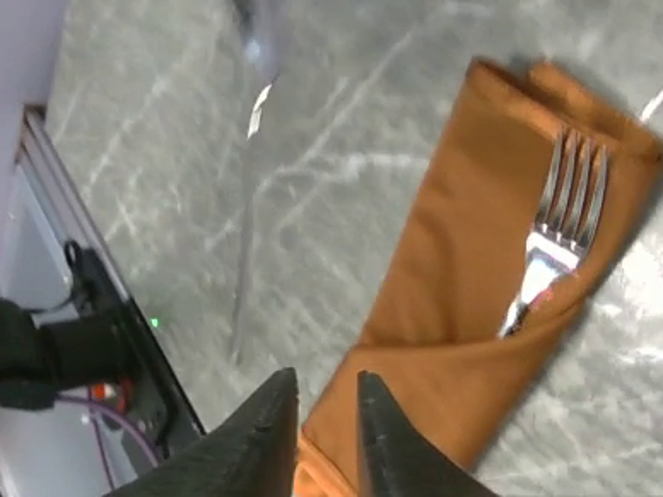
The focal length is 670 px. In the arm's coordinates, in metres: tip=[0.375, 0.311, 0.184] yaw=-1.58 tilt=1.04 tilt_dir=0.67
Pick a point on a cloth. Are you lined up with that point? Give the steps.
Cloth: at (428, 339)
Spot straight below the gripper: (649, 314)
Error right in the image ≈ -0.097 m
Error up in the image ≈ -0.021 m
Image right, in the arm's axes = (cos(yaw), sin(yaw)) = (cos(-1.58), sin(-1.58)) = (-0.009, -1.000)
Image up, in the arm's axes = (-sin(yaw), cos(yaw)) = (1.000, -0.009)
Move = error right × image right + error up × image up = -0.097 × (-0.009, -1.000) + (-0.021) × (1.000, -0.009) = (-0.020, 0.097) m
Target = tip + move = (0.375, 0.311) + (-0.020, 0.097) = (0.355, 0.408) m
Length of the move = √((-0.020)² + 0.097²) = 0.099 m
Lined up (within 0.02 m)? 0.099 ≥ 0.02, so no
